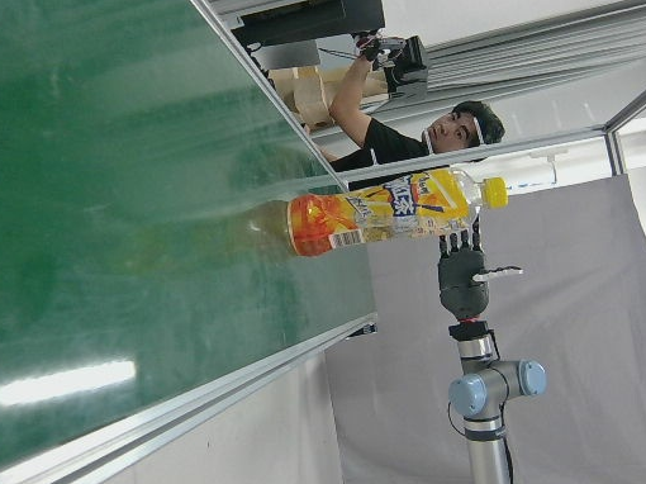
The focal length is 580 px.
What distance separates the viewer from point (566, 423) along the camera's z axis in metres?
1.60

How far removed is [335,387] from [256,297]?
134.1 centimetres

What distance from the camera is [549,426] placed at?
63.23 inches

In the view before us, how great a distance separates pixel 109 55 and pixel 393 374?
1545 millimetres

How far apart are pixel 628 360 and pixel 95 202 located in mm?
1658

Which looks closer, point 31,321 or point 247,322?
point 31,321

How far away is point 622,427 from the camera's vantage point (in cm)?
157.6

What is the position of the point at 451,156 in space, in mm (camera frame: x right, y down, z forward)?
(380, -253, 1730)

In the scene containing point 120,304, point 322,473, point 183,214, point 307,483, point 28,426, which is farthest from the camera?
point 322,473

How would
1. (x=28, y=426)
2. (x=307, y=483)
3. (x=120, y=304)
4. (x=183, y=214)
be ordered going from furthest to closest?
(x=307, y=483) → (x=183, y=214) → (x=120, y=304) → (x=28, y=426)

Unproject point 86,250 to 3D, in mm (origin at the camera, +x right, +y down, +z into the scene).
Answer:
(-97, 3, 238)

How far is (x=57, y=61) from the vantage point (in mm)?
238

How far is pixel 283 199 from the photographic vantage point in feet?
2.10

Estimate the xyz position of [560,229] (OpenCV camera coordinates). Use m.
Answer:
(0.667, -0.034, 1.659)

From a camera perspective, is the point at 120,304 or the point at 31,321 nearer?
the point at 31,321

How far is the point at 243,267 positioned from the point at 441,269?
1.04m

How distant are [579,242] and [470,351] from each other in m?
0.55

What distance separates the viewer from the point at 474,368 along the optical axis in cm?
134.1

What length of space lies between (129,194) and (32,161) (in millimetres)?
73

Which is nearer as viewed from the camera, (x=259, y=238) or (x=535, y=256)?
(x=259, y=238)

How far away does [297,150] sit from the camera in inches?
30.11

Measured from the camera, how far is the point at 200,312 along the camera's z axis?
35.0 cm

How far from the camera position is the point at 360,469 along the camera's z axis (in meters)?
1.71
